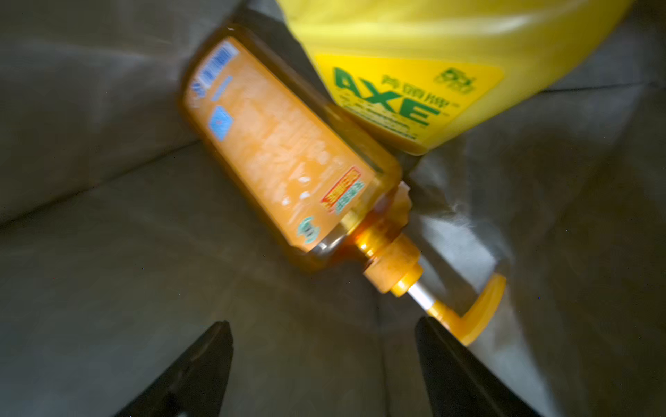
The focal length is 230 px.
[request] lateral offset of the orange pump bottle at 288,155 from the gripper fingers? No need to be exact. Don't use digits.
[reply] Left: two centimetres
[request] What's the camera's distance to the yellow AXE pump bottle at 396,71? No need to be exact. Don't use digits.
[reply] Eight centimetres
[request] Whether the yellow AXE pump bottle at 396,71 is to the gripper's right.
[reply] Yes
[request] Would the orange pump bottle at 288,155 remain out ahead of the end effector after it moves 3 centimetres forward?
[reply] Yes
